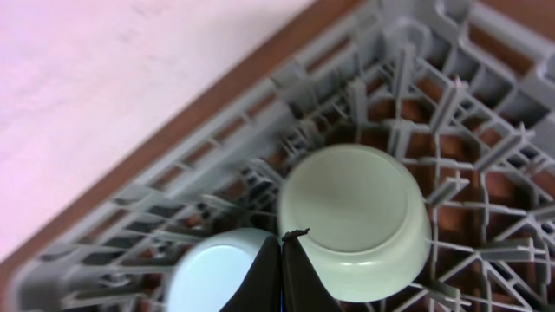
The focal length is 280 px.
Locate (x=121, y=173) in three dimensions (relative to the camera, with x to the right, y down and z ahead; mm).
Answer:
(-223, 28, 407)

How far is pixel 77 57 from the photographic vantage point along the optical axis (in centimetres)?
28.4

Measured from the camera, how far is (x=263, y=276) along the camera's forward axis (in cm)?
6.8

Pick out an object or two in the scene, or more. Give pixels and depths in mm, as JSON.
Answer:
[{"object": "rack", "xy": [451, 113], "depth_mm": 248}]

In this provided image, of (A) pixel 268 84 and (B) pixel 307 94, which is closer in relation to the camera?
(A) pixel 268 84

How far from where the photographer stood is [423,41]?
11.36 inches

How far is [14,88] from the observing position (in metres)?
0.271

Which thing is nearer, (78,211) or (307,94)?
(307,94)

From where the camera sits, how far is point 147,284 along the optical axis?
0.332m

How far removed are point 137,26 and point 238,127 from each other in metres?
0.154

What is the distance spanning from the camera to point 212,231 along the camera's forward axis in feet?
1.045

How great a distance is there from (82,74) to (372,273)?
33.6 cm

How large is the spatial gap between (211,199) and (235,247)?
119 mm

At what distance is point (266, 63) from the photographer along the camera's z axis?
1.301 feet

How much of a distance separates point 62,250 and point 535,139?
45.6 cm

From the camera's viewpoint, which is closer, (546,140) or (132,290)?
(546,140)

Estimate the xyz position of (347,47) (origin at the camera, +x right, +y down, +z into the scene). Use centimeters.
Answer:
(7.3, -10.8, 28.2)

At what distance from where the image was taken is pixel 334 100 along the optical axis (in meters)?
0.324
